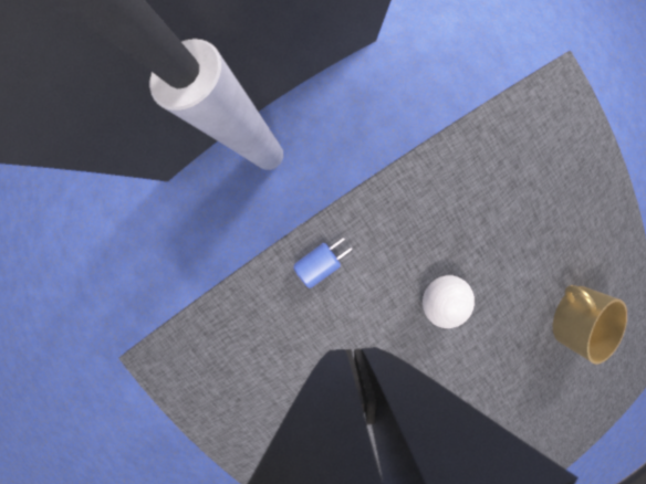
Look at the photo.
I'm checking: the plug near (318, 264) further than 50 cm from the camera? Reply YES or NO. NO
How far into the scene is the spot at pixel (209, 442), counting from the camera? About 36.3 cm
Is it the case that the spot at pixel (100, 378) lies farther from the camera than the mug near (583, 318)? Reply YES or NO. YES
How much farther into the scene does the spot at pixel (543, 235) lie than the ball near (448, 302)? About 4.8 cm
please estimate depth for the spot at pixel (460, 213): About 33.0 cm
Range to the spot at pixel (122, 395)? About 101.0 cm
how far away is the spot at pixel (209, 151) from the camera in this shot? About 90.6 cm
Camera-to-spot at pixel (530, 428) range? About 37.3 cm
